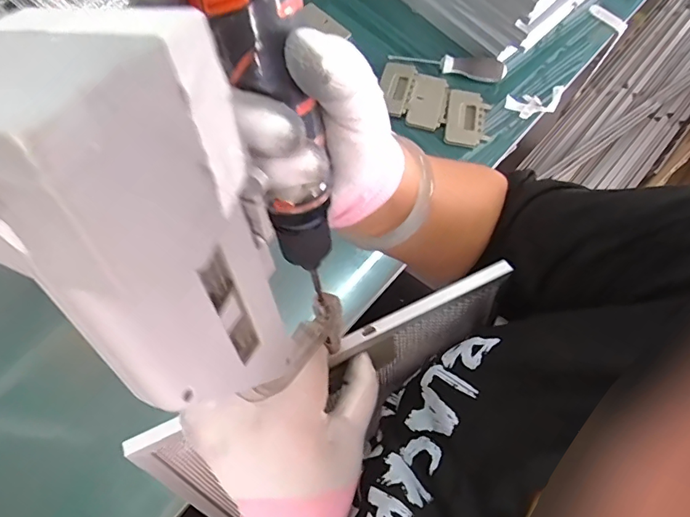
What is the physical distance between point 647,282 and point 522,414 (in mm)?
98

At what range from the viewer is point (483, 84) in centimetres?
67.3

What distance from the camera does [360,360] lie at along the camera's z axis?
32.8 cm

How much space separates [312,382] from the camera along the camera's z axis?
0.948 feet

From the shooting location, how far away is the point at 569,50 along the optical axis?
778 millimetres

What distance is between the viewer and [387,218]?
1.008ft

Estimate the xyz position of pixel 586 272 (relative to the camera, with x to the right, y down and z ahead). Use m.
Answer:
(0.144, 0.009, 0.291)

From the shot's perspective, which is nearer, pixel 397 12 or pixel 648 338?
pixel 648 338

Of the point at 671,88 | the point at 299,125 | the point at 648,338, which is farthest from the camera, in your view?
the point at 671,88

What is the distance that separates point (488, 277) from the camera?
34.7cm

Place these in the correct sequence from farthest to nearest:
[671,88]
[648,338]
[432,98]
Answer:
[671,88]
[432,98]
[648,338]

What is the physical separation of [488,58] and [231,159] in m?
0.628

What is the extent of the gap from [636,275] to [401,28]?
25.43 inches

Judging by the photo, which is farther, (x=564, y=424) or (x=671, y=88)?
(x=671, y=88)

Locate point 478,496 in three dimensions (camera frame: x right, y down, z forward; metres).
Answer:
(0.074, 0.132, 0.270)

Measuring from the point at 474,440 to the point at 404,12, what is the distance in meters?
0.681

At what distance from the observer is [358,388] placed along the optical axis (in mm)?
320

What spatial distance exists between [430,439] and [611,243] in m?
0.167

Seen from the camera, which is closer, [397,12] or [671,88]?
[397,12]

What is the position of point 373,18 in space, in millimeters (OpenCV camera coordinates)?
(46, -396, 802)

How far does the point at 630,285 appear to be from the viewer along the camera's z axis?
26.6 cm

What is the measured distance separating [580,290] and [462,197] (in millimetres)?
109

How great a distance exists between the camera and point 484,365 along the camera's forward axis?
31.3cm
